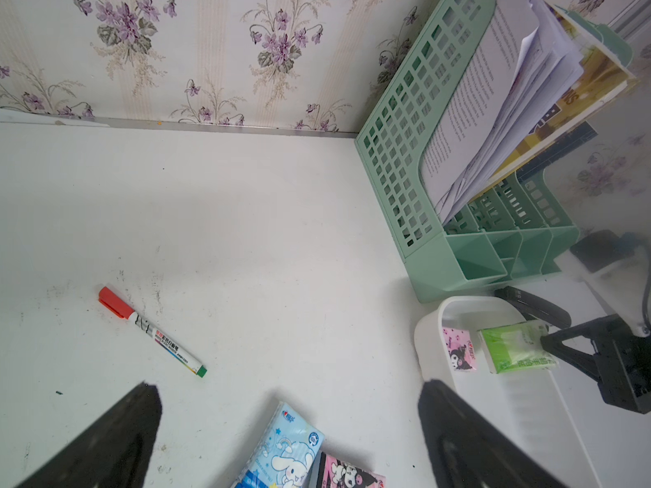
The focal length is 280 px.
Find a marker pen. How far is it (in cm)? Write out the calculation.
Position in the image: (114, 304)
Endpoints: (100, 292), (204, 374)
Apparent size = √((204 − 100)² + (374 − 292)²) = 132 px
Physical size ≈ 14.2 cm
Distance from the camera = focal length × physical size / apparent size = 280 × 14.2 / 132 = 30.1 cm
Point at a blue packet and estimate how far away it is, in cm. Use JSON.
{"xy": [286, 451], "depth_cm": 27.0}
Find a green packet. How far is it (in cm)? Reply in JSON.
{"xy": [514, 346], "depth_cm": 35.6}
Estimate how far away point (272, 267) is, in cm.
38.6
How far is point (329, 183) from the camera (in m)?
0.494
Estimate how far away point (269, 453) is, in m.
0.266
